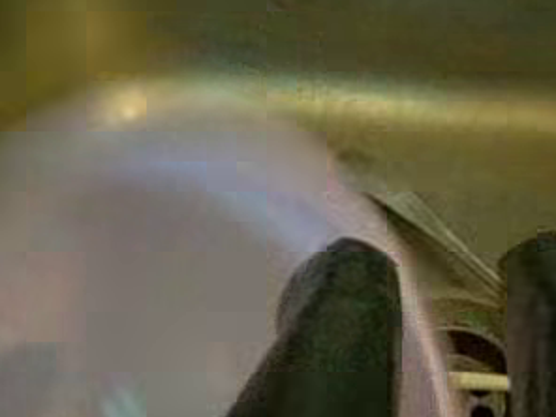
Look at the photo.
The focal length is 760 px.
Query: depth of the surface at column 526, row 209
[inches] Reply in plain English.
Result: Depth: 12.7 inches.
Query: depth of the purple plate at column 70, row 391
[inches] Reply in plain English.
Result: Depth: 7.6 inches.
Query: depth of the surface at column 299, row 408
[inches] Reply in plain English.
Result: Depth: 2.6 inches.
